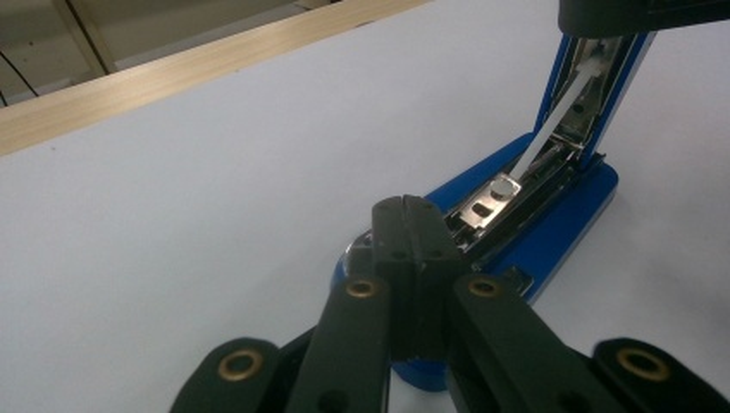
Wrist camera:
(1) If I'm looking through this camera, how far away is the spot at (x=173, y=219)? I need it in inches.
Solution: About 6.3 inches.
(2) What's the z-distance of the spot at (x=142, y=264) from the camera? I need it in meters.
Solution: 0.144 meters or so.
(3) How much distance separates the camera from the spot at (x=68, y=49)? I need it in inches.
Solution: Around 41.1 inches.
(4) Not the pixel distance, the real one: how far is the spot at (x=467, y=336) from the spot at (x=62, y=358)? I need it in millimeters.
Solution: Around 131 millimeters.
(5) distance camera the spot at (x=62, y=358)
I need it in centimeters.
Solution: The camera is 12.0 centimeters from the spot at (x=62, y=358).
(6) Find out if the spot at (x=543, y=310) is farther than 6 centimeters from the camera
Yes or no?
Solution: yes
